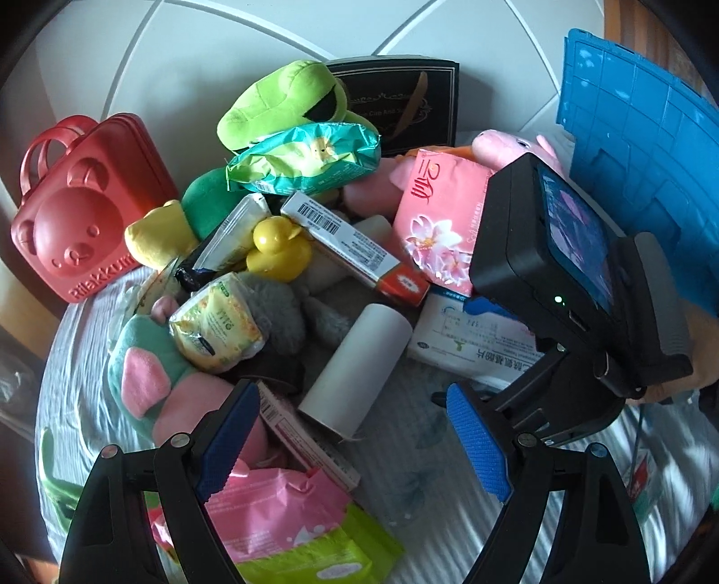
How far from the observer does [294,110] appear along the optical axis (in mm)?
199

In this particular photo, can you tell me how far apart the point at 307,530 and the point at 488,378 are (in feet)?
0.554

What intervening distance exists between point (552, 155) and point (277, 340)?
31.1 cm

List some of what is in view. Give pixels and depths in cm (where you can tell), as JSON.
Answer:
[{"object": "black box", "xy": [404, 103], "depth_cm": 33.9}, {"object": "green frog plush", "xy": [287, 108], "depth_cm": 19.7}, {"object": "long white-orange box", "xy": [355, 251], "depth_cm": 21.5}, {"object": "blue crate", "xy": [642, 157]}, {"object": "red bear case", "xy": [76, 215]}, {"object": "pink-green wipes pack", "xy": [292, 530], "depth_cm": 11.3}]

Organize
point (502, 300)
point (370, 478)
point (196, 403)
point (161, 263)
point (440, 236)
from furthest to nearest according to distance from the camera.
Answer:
point (161, 263), point (440, 236), point (370, 478), point (196, 403), point (502, 300)

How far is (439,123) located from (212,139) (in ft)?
1.371

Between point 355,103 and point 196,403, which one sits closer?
point 196,403

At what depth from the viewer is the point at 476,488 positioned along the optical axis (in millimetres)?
163

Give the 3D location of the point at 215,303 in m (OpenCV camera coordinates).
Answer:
(-0.094, -0.002, 0.170)

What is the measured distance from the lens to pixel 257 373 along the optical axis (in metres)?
0.186

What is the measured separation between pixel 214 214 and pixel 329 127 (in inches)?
6.28

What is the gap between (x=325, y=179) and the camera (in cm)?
22.5

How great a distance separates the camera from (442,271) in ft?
0.720

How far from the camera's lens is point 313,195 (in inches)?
10.65

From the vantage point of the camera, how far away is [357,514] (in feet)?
0.442

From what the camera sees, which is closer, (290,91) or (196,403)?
(196,403)

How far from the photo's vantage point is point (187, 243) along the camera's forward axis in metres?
0.263

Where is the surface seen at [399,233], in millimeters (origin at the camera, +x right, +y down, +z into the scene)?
(40, -64, 235)
